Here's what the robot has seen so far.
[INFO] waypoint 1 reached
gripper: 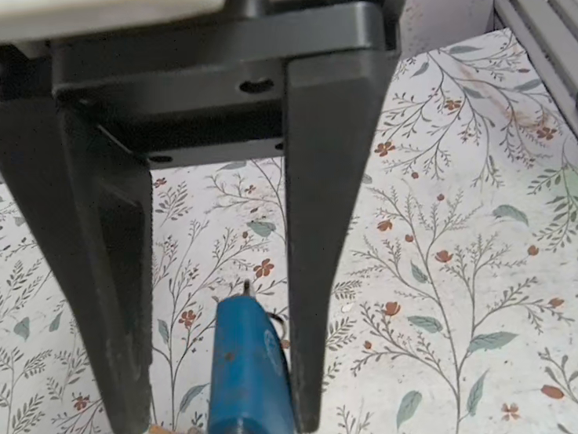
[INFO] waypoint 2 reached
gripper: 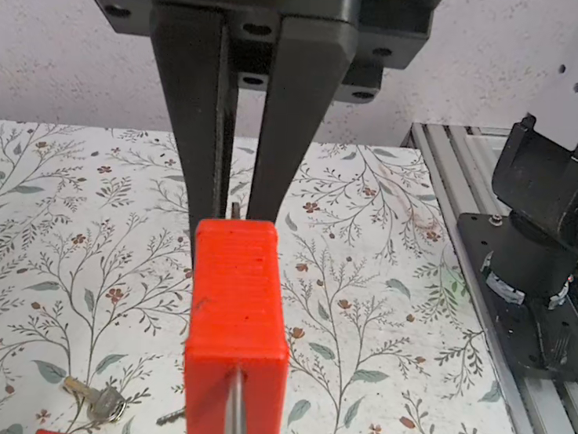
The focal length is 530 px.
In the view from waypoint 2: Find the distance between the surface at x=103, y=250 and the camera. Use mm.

Depth: 502 millimetres.

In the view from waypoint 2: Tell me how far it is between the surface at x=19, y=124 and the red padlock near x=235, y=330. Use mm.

That's roughly 689 millimetres.

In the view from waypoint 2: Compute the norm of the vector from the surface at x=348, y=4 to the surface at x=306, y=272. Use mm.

I'd say 380 millimetres.

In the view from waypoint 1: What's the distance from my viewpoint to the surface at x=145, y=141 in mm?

It's 155 millimetres away.

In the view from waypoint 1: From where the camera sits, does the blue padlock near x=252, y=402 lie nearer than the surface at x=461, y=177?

Yes.

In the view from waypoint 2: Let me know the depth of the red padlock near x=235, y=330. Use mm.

Approximately 105 millimetres.

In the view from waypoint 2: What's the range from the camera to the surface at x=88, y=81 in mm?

That's 737 millimetres.

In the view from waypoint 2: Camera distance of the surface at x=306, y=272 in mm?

I'd say 506 millimetres.

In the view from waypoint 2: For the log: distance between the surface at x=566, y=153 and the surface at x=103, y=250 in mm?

Around 399 millimetres.

